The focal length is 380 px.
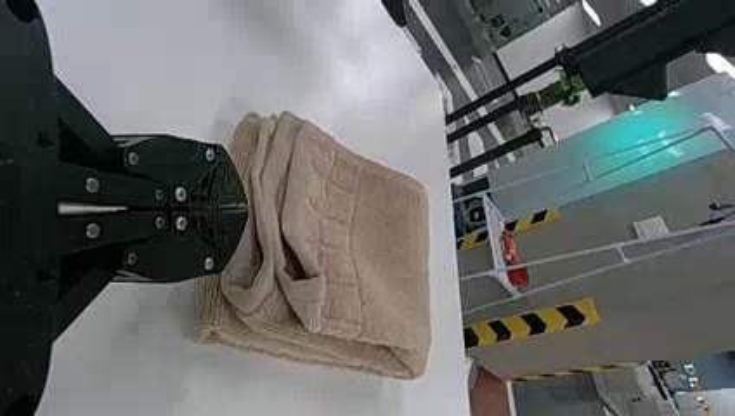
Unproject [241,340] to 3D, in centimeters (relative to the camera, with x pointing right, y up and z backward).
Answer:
(-8.0, -8.1, -22.7)

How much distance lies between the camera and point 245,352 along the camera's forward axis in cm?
24.2

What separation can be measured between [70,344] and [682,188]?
2.42 metres

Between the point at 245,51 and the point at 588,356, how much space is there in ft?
8.27

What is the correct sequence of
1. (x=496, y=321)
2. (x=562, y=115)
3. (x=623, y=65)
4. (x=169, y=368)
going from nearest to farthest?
1. (x=169, y=368)
2. (x=623, y=65)
3. (x=496, y=321)
4. (x=562, y=115)

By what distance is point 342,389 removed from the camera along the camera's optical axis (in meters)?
0.30

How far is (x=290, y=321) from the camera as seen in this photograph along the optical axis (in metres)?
0.24

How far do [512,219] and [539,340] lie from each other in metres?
0.75

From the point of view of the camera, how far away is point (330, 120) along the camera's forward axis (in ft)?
1.43

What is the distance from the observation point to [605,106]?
8.95 metres

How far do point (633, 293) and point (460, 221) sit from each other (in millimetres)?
1162

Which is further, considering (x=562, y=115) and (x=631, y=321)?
(x=562, y=115)

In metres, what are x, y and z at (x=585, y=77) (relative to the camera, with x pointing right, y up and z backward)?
(1.036, 0.633, -1.827)

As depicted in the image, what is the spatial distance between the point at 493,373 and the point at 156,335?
268.4 cm

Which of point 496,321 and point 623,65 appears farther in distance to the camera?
point 496,321

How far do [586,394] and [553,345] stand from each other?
11.895 feet

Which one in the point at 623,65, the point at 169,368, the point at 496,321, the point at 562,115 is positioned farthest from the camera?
the point at 562,115

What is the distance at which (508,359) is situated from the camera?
2.30 meters

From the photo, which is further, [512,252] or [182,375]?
[512,252]

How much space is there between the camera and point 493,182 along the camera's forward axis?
8.814 feet

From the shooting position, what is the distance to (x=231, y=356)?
0.23m

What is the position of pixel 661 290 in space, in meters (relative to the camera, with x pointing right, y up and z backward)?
(1.311, -0.382, -1.696)

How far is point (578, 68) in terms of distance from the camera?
183.9 cm
